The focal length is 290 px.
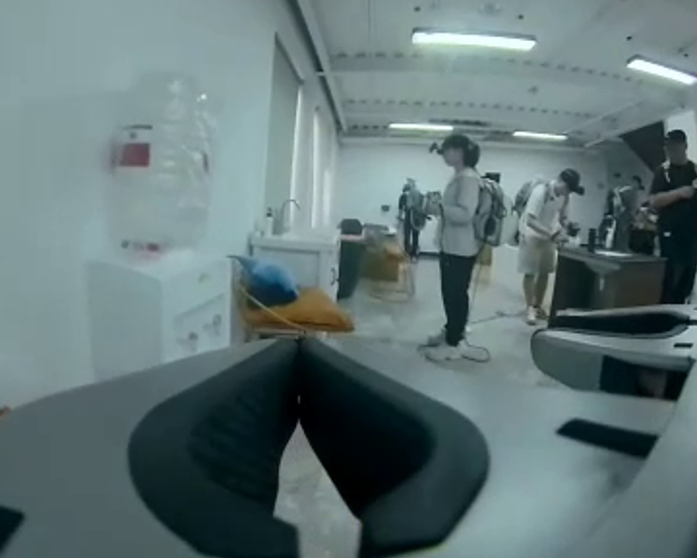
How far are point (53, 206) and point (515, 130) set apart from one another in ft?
19.938

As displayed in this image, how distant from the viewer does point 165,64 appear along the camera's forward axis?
71.2cm

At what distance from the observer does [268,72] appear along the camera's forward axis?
168.2 cm

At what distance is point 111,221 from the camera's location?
638mm

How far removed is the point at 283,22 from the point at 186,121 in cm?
211.3

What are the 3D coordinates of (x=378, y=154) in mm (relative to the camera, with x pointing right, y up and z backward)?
(582, 2164, -4889)

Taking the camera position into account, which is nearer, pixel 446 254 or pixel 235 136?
pixel 235 136

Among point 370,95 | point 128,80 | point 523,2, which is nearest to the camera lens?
point 128,80

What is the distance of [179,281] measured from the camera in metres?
0.641

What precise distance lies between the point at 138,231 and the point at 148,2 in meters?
0.771

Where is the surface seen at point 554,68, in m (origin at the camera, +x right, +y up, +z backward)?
(3.141, 2.727, -3.180)

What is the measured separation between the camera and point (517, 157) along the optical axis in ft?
16.452

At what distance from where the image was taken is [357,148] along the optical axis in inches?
192.63

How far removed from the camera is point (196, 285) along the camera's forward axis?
0.710 m

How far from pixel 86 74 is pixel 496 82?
509.3 cm

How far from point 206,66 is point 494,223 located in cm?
209.7

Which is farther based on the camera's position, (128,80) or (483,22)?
(483,22)

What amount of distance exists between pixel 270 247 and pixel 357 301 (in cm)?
195.0

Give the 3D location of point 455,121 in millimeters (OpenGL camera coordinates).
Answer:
(1959, 2602, -4536)

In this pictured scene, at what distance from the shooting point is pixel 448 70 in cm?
329.6

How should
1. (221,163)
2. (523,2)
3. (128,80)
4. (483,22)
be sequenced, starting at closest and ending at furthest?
(128,80), (221,163), (523,2), (483,22)

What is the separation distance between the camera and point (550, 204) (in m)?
2.763

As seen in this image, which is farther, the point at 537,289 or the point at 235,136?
the point at 537,289
